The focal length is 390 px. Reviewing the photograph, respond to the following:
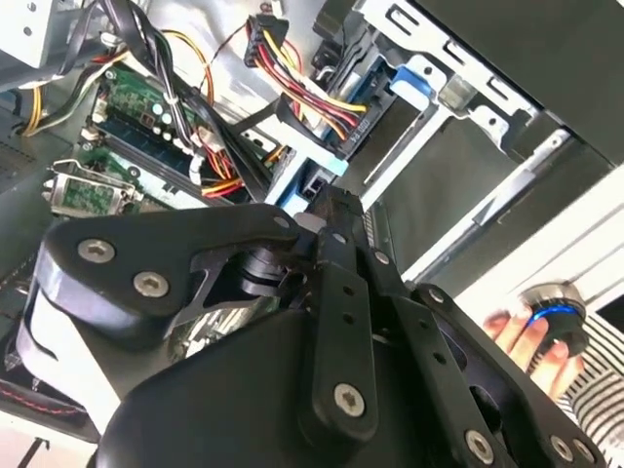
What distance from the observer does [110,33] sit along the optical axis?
25.6cm

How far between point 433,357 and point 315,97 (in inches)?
4.88

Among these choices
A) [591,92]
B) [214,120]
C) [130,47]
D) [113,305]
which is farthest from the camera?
[214,120]

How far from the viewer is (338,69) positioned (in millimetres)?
230

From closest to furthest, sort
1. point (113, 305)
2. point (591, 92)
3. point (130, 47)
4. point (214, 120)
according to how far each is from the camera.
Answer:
1. point (113, 305)
2. point (591, 92)
3. point (130, 47)
4. point (214, 120)

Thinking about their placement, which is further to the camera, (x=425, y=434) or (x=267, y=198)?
(x=267, y=198)

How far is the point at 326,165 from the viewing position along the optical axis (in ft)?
0.575

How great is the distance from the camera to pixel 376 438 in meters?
0.066

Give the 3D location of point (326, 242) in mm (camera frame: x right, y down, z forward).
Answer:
(5, 3, 117)

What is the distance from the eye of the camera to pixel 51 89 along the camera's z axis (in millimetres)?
319

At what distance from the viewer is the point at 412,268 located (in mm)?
197

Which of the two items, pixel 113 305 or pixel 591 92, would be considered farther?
pixel 591 92

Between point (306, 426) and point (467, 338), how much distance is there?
0.199ft

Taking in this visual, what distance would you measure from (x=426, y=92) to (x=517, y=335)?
33.6 cm

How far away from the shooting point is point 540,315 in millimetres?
392

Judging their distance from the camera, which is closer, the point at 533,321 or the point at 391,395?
the point at 391,395

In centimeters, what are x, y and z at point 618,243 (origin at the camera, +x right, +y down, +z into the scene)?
(30.2, 1.1, 37.5)

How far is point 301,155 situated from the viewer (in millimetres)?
188

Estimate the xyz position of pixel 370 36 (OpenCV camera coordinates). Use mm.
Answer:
(33, -105, 206)

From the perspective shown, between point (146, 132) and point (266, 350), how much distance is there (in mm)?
296

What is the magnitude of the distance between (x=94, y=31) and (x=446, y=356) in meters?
0.288

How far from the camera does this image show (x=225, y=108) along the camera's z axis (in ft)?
1.077

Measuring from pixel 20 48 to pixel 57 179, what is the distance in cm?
20.2
